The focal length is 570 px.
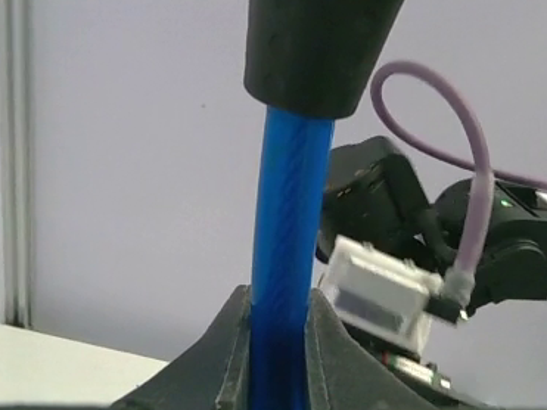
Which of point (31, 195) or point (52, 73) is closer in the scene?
point (52, 73)

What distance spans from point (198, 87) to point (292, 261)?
2.238ft

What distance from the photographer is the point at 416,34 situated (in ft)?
2.238

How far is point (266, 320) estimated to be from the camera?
0.360ft

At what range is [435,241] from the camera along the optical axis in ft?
1.093

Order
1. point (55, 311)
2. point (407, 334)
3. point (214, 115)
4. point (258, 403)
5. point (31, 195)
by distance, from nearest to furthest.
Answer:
point (258, 403), point (407, 334), point (214, 115), point (31, 195), point (55, 311)

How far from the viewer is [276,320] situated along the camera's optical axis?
10.9cm

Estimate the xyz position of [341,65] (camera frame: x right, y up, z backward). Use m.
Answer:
(0.010, 0.021, -0.088)

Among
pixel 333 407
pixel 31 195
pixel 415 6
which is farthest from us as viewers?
pixel 31 195

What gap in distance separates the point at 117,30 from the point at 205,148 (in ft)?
0.614

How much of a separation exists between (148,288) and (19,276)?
200mm

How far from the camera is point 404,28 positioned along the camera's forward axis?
681 mm

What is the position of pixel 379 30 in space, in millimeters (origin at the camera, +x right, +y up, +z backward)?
(16, 27, -88)

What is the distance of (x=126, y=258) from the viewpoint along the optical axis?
0.875 m

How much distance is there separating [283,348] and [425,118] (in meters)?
0.652

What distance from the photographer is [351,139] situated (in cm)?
73.8

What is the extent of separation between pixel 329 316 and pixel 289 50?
55 millimetres

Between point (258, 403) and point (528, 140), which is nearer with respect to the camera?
point (258, 403)

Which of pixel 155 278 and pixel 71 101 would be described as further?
pixel 155 278

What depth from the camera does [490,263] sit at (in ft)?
1.075

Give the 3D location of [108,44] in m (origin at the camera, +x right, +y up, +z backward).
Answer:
(-0.214, 0.207, -0.755)

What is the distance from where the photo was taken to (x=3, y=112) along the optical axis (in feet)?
2.577

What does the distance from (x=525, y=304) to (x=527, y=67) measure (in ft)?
1.129
